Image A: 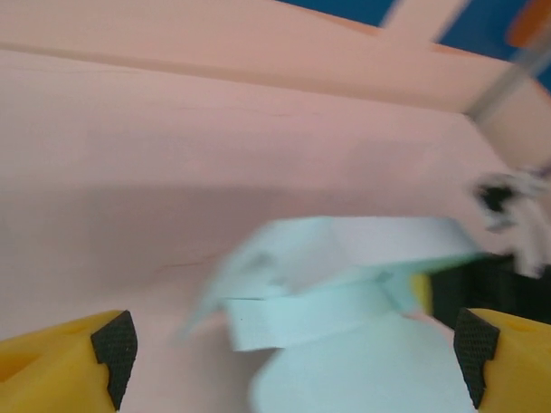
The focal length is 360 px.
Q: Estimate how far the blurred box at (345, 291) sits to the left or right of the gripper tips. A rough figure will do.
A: Right by 0.05 m.
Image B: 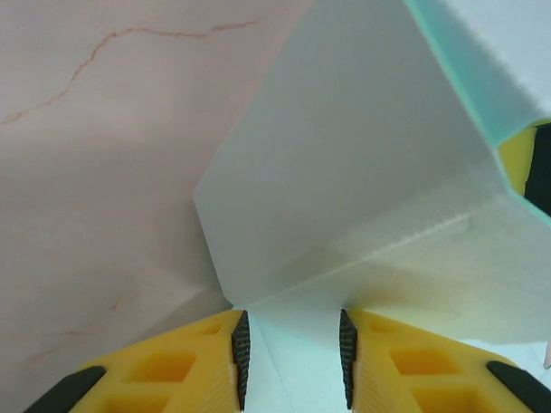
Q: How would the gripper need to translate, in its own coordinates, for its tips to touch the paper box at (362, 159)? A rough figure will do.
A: Right by 0.01 m, up by 0.05 m and back by 0.01 m.
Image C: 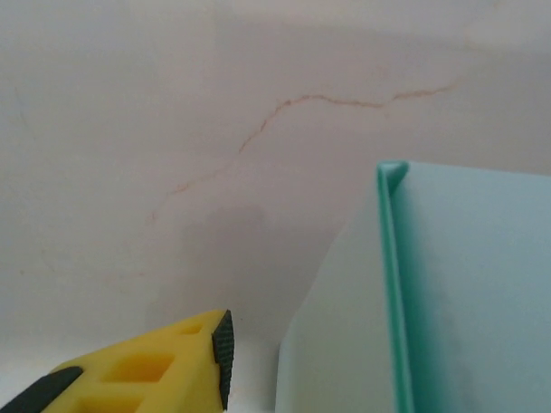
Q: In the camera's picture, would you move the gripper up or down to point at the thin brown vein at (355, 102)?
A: Up.
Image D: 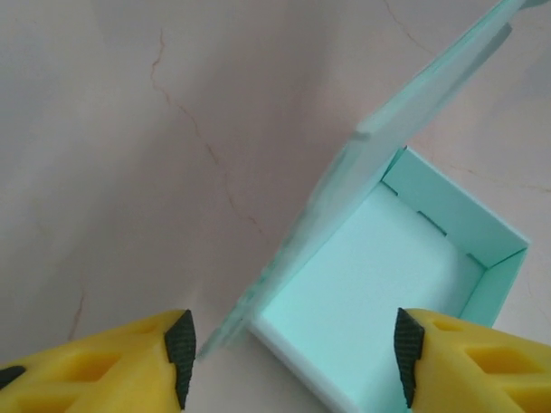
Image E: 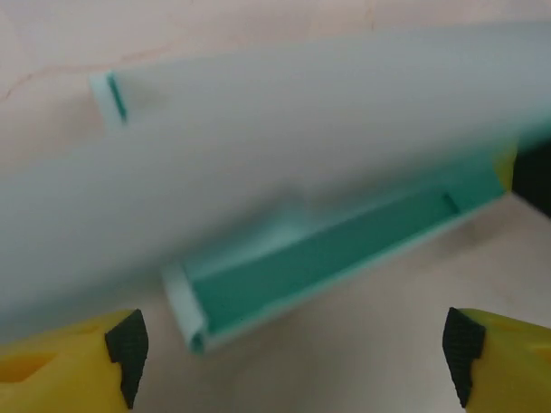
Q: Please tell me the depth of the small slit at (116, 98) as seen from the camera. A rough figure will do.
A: Around 0.18 m.
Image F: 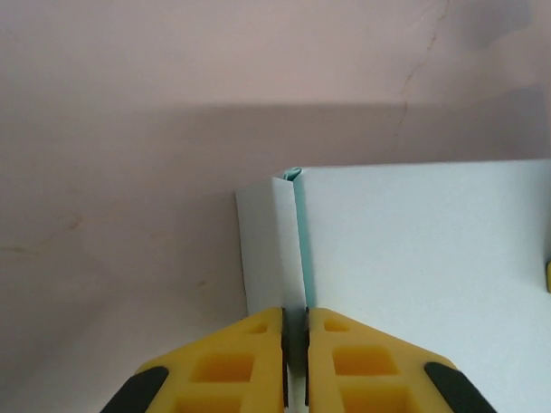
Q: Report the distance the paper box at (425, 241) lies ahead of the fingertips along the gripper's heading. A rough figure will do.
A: Around 0.03 m.
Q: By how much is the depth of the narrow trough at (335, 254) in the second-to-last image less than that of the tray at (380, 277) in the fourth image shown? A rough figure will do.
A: 0.08 m.
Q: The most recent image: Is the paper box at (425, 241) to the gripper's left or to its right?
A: Right.
